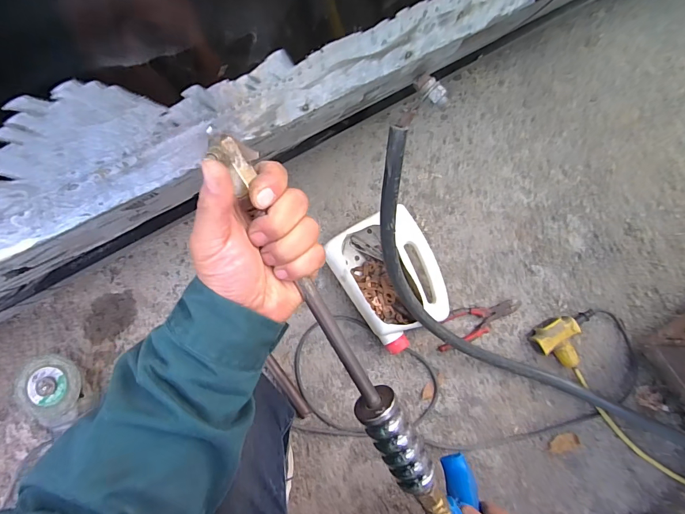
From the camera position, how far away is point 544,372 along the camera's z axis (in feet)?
2.328

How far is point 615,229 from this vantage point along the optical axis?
2.524ft

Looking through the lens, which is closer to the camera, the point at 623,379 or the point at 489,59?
the point at 623,379

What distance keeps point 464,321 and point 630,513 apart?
0.448 metres

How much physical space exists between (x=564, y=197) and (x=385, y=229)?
0.496 m

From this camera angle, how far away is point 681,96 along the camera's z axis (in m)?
0.845

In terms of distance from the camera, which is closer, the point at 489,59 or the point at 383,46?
the point at 383,46

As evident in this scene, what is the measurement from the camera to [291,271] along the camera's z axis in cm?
28.5

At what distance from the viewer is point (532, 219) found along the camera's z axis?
2.531 ft

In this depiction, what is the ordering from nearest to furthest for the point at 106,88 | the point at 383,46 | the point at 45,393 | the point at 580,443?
the point at 106,88
the point at 383,46
the point at 45,393
the point at 580,443

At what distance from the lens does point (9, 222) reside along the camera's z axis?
0.266 m

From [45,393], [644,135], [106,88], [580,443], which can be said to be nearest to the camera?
[106,88]

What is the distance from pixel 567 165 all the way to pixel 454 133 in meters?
0.248

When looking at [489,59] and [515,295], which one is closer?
[515,295]

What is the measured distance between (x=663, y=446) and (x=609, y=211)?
1.505 ft

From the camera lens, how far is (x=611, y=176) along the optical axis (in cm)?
80.0

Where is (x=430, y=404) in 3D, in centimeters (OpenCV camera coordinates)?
(16.3, 27.3, 69.6)

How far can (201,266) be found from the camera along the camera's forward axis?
10.14 inches

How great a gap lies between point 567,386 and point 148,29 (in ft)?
2.602

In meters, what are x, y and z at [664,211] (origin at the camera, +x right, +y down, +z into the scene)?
(0.677, -0.095, 0.789)

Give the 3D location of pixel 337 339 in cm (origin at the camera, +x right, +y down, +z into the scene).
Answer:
(-0.4, 7.1, 32.3)

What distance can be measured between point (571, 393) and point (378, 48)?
2.278 ft

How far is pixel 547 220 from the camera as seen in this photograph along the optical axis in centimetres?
77.3
